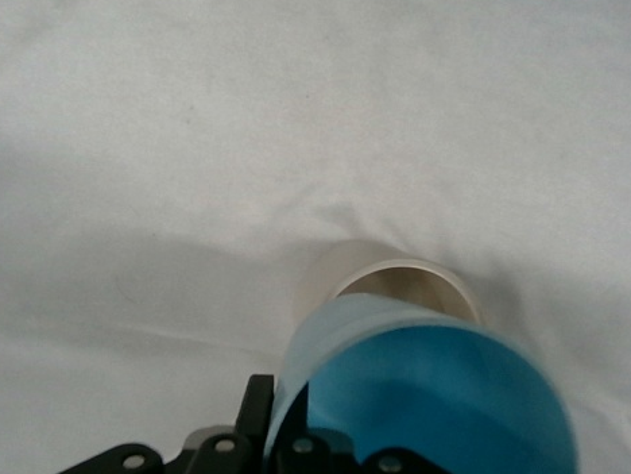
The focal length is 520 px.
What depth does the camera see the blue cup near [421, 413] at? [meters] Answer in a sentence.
The depth is 0.196m.
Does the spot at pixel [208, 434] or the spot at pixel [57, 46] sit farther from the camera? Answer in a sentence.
The spot at pixel [57, 46] is the more distant one.
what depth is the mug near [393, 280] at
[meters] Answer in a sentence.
The camera is 0.320m from the mug near [393, 280].
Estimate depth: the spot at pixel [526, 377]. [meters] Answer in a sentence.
That's 0.170m.
